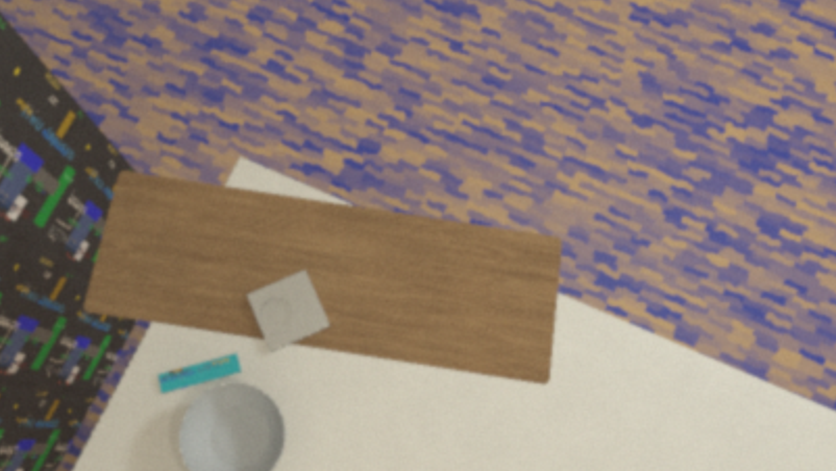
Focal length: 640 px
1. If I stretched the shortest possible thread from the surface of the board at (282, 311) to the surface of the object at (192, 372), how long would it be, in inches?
1.7 in
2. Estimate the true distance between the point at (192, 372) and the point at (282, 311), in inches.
5.8 in
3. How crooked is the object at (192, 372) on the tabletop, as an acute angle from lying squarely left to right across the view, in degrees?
17°
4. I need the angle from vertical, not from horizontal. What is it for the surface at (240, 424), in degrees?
90°
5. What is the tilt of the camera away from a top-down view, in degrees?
18°
